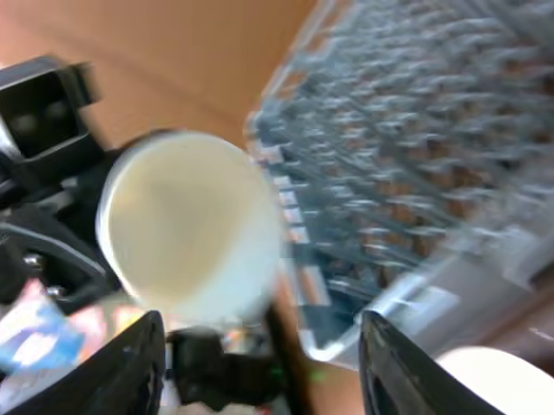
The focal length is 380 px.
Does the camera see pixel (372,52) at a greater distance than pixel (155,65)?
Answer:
No
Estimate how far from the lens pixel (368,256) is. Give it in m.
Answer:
Approximately 0.45 metres
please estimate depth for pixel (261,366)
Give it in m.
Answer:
Approximately 0.51 metres
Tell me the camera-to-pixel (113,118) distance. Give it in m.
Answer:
Approximately 0.85 metres
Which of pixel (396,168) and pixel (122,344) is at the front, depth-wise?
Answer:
Pixel (122,344)
